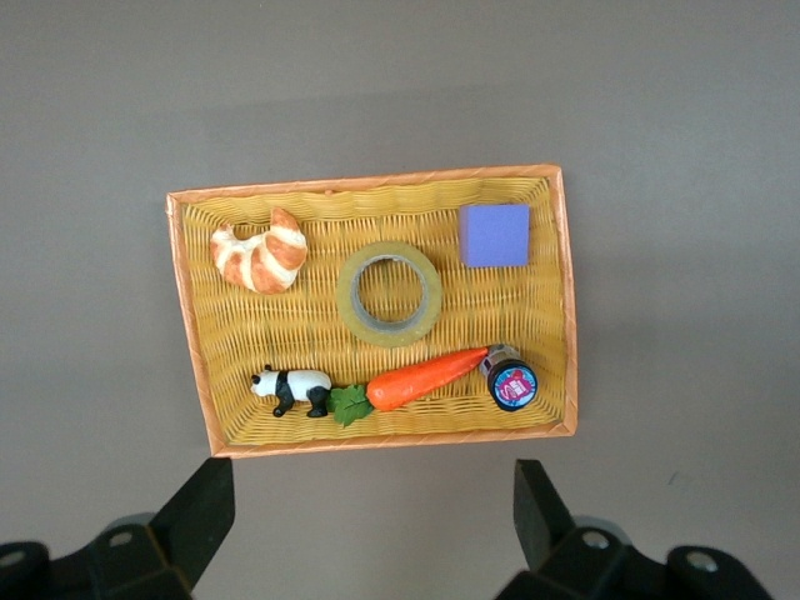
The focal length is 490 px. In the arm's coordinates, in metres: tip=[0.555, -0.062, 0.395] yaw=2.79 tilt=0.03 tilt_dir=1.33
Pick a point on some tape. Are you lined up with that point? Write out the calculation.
Tape: at (384, 334)
Where the gripper would land: (394, 318)
Offset right in the image ≈ -0.010 m
Offset up in the image ≈ -0.009 m
Image right, in the arm's axes = (cos(yaw), sin(yaw)) = (cos(2.79), sin(2.79)) = (-0.939, 0.344)
Image up, in the arm's axes = (-sin(yaw), cos(yaw)) = (-0.344, -0.939)
Move = offset right × image right + offset up × image up = -0.010 × (-0.939, 0.344) + (-0.009) × (-0.344, -0.939) = (0.012, 0.005) m
Target = tip + move = (0.555, -0.062) + (0.012, 0.005) = (0.567, -0.057) m
Distance to move = √(0.012² + 0.005²) = 0.013 m
Lined up (within 0.02 m)? 0.013 < 0.02, so yes
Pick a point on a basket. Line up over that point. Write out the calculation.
Basket: at (240, 330)
Where the gripper would land: (394, 318)
Offset right in the image ≈ -0.176 m
Offset up in the image ≈ -0.009 m
Image right, in the arm's axes = (cos(yaw), sin(yaw)) = (cos(2.79), sin(2.79)) = (-0.939, 0.344)
Image up, in the arm's axes = (-sin(yaw), cos(yaw)) = (-0.344, -0.939)
Move = offset right × image right + offset up × image up = -0.176 × (-0.939, 0.344) + (-0.009) × (-0.344, -0.939) = (0.168, -0.052) m
Target = tip + move = (0.555, -0.062) + (0.168, -0.052) = (0.723, -0.114) m
Distance to move = √(0.168² + (-0.052)²) = 0.176 m
Lined up before moving (within 0.02 m)? 0.176 ≥ 0.02, so no
